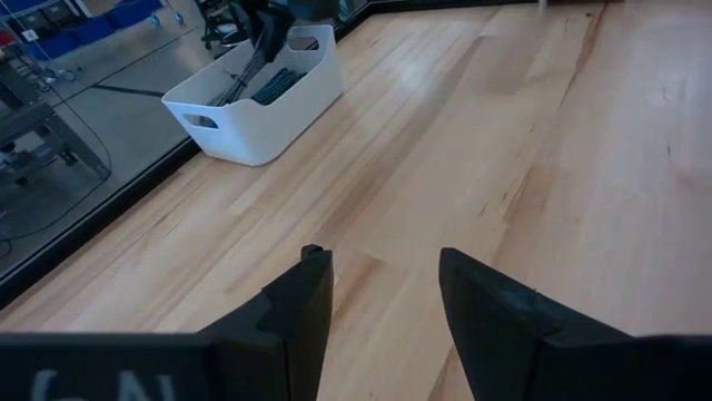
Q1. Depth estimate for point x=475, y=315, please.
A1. 3.2 in

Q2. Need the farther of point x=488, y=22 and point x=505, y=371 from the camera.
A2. point x=488, y=22

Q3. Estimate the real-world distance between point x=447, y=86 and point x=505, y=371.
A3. 16.4 in

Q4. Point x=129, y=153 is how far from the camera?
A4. 100.4 in

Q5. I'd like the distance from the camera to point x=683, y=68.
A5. 13.8 in

